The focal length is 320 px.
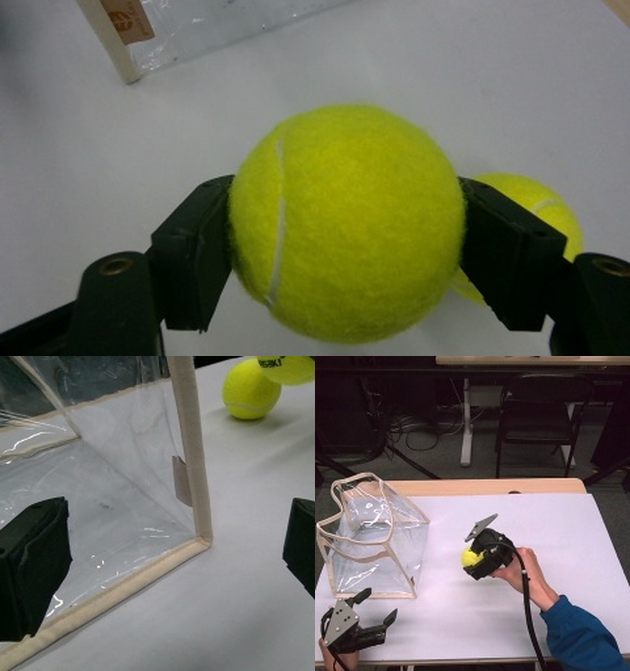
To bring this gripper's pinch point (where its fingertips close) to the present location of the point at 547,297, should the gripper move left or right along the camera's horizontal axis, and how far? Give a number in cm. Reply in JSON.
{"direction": "right", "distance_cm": 4.0}

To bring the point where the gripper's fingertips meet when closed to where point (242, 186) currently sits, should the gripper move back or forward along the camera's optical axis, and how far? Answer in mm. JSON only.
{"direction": "back", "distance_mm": 45}

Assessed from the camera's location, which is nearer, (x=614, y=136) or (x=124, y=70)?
(x=124, y=70)

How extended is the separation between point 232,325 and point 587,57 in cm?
31.0

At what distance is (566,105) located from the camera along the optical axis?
8.96 inches

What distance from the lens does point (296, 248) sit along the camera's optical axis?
0.189 ft

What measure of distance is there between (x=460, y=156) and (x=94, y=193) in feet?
0.736

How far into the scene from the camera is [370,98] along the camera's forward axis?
8.57 inches

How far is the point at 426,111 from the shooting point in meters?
0.218

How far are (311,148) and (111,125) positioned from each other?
189 mm

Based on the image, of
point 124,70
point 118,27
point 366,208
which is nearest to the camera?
point 366,208

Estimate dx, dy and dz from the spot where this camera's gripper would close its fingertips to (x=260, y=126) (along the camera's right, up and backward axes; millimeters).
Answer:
(-43, 39, -93)

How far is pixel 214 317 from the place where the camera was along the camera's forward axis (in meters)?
0.171

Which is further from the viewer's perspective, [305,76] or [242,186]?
[305,76]

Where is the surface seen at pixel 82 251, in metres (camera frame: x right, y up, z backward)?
(-0.127, -0.041, -0.176)

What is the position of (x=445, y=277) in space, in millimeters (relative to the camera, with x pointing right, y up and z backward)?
(27, -21, -66)

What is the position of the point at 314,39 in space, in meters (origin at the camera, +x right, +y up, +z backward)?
(0.000, 0.098, -0.229)

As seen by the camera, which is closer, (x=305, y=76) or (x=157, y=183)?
(x=157, y=183)

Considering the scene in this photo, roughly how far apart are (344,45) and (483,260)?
0.191 meters

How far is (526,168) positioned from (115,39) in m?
0.261

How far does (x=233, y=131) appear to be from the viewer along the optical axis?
20.4 cm

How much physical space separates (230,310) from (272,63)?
0.158 metres

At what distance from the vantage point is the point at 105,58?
0.698 feet

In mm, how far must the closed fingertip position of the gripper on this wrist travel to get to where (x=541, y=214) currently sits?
86

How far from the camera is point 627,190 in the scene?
211 millimetres

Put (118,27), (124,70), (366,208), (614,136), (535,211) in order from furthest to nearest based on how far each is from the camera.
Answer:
(614,136) → (124,70) → (118,27) → (535,211) → (366,208)

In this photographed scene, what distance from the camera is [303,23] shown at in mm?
233
